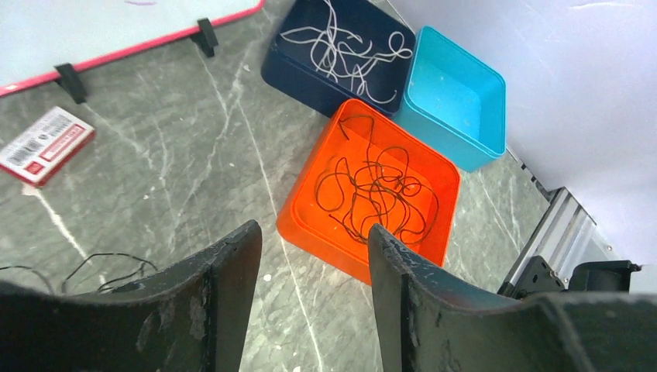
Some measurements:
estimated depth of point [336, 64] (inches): 19.4
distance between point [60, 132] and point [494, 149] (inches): 21.5
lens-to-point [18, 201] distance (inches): 11.2
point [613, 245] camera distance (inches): 24.2
